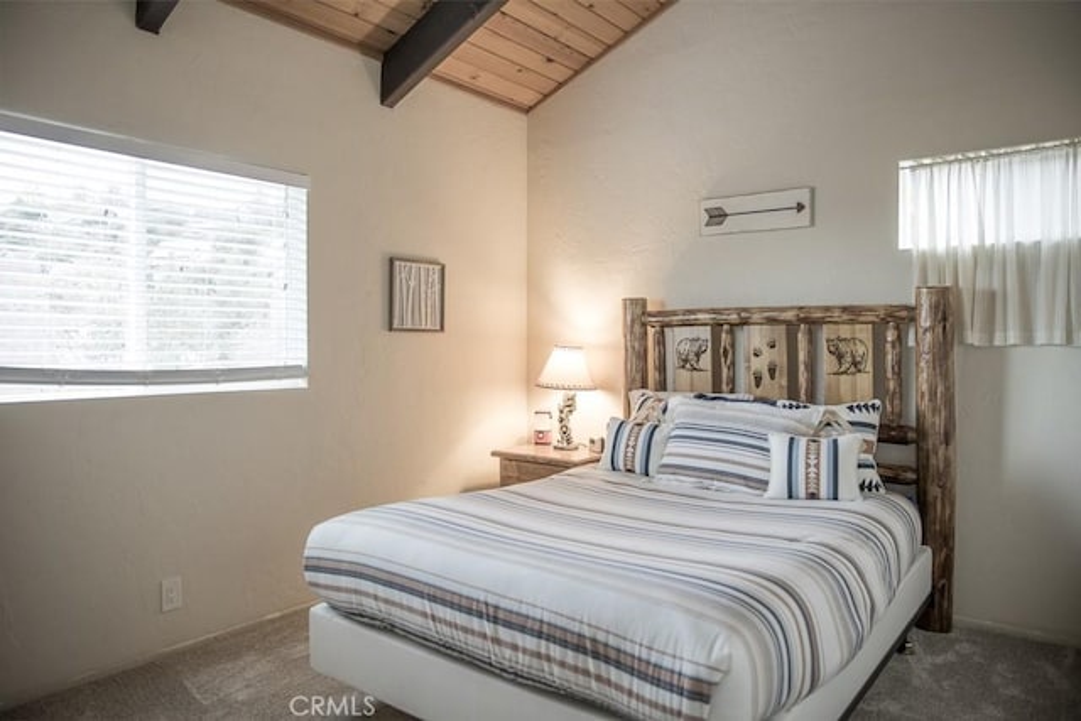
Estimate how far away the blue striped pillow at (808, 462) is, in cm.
281.6
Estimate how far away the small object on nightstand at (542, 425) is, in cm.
437.9
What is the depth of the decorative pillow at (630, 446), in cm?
339.6
